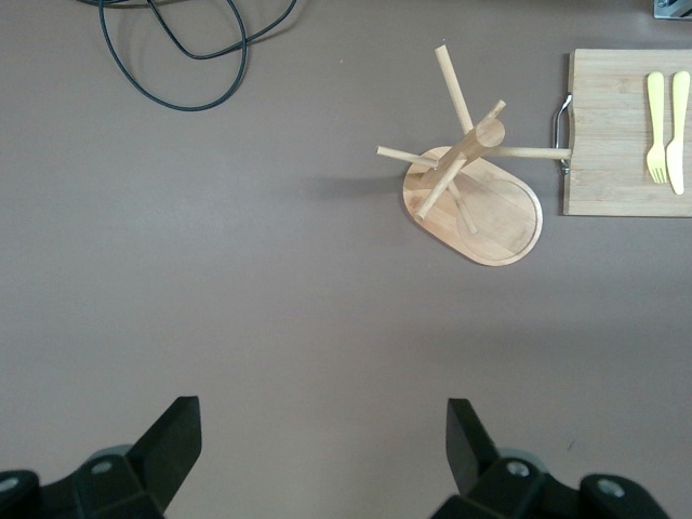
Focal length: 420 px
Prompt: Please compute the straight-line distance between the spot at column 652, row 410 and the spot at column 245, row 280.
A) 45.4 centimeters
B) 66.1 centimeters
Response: B)

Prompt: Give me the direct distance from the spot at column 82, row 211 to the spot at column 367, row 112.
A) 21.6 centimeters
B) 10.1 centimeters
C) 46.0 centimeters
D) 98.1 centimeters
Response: C)

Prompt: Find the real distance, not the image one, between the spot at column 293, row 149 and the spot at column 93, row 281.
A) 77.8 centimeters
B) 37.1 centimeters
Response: B)

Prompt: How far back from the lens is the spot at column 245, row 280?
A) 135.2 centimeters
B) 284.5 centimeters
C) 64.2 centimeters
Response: C)

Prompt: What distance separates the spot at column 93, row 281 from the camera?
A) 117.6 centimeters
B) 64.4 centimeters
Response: B)

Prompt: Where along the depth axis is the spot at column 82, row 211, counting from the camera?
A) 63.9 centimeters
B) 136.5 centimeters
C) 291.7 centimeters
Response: A)

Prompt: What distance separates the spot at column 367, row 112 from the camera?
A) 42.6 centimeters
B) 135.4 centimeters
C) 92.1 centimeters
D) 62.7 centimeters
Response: D)

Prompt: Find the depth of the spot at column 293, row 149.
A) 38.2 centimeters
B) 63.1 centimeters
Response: B)

